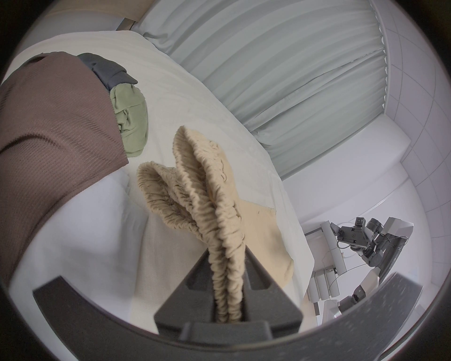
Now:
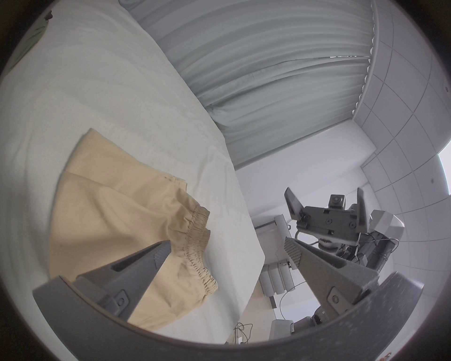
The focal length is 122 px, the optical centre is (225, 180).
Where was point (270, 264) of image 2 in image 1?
[316, 271]
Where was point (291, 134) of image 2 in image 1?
[329, 140]
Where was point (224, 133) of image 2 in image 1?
[268, 151]
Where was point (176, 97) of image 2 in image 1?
[240, 139]
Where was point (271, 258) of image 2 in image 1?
[318, 265]
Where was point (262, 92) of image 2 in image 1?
[299, 110]
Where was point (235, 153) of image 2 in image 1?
[279, 166]
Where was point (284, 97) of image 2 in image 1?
[318, 110]
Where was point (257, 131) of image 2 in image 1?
[298, 144]
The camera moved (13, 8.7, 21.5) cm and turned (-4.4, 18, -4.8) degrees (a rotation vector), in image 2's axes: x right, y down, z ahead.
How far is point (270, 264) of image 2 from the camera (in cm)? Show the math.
Match in image 1: (316, 271)
Lens distortion: too large to triangulate
Depth ≈ 201.4 cm
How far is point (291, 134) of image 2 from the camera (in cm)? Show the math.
Match in image 1: (329, 140)
Lens distortion: too large to triangulate
Depth ≈ 171.5 cm
